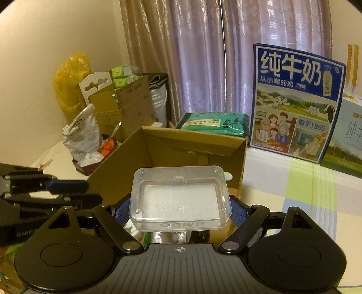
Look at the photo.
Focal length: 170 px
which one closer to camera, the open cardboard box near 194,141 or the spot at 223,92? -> The open cardboard box near 194,141
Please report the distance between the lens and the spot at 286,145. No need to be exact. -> 380 millimeters
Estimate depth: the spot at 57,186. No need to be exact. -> 154 millimeters
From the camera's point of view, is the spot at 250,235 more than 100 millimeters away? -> No
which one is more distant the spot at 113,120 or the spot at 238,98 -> The spot at 238,98
